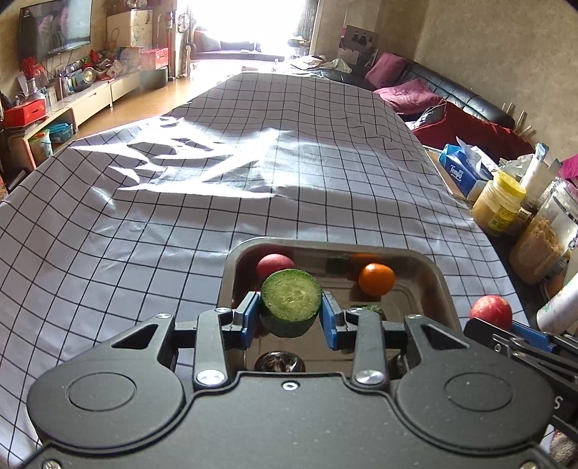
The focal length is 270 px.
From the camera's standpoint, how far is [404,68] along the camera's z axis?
2.619 m

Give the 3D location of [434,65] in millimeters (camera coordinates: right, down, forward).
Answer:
(1596, -1892, 2252)

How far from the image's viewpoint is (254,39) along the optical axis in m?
3.483

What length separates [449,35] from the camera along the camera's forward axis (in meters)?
1.871

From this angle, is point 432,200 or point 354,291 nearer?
point 354,291

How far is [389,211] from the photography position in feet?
1.335

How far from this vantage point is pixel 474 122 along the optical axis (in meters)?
0.758

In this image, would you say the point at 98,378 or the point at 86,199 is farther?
the point at 86,199

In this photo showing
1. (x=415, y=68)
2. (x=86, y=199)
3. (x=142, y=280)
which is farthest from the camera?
(x=415, y=68)

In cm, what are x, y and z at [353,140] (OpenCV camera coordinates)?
(14.0, -21.5, 57.7)

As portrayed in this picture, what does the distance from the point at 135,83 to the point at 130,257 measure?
147.24 inches

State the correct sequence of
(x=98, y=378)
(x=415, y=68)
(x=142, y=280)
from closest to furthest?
(x=98, y=378), (x=142, y=280), (x=415, y=68)

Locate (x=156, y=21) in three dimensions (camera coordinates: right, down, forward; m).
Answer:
(-2.011, -3.183, 2.681)

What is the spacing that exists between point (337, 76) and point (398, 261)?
127.08 inches

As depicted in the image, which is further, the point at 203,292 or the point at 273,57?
the point at 273,57

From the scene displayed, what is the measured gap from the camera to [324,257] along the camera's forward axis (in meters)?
0.300

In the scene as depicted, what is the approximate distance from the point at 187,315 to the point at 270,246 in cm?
11.6

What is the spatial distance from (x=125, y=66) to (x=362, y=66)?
10.965 feet

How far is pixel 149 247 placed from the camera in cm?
30.1

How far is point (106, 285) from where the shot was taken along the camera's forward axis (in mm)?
252

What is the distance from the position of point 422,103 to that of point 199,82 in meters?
2.967

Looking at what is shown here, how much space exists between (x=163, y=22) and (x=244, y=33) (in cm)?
134.1

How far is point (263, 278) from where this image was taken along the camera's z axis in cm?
26.8
